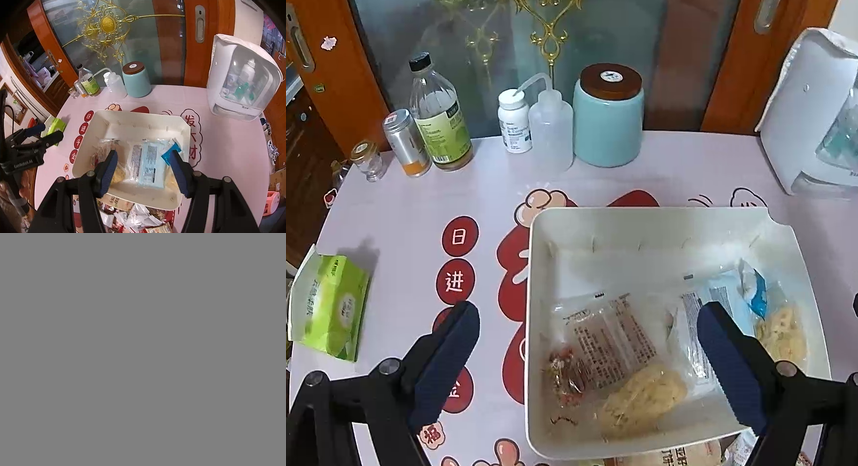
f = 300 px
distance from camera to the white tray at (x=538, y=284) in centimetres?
30 cm
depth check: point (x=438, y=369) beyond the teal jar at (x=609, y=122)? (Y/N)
N
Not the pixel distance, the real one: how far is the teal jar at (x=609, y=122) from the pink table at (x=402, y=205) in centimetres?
34 cm
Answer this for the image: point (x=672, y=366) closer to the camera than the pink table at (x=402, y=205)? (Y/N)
Y
